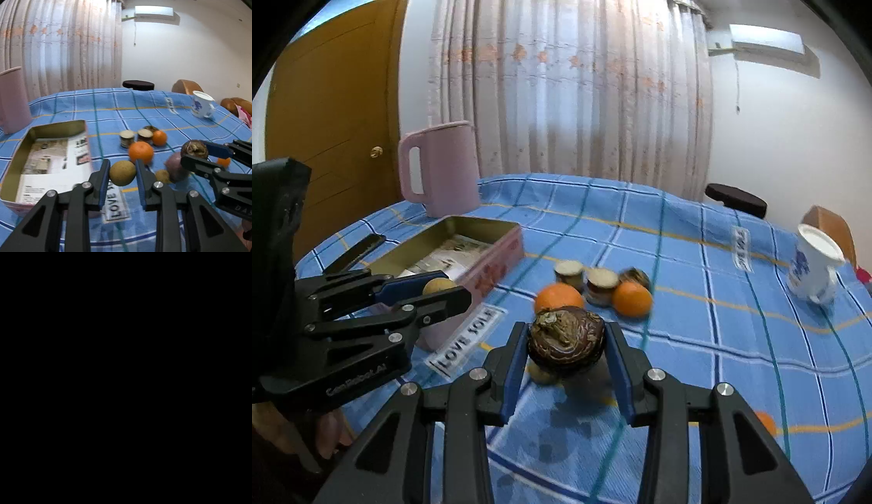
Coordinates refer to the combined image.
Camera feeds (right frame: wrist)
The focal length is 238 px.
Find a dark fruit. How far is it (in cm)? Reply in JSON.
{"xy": [566, 341], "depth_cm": 10.2}
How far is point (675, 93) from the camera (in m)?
1.44
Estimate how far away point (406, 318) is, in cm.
9.9
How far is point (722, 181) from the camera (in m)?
1.98
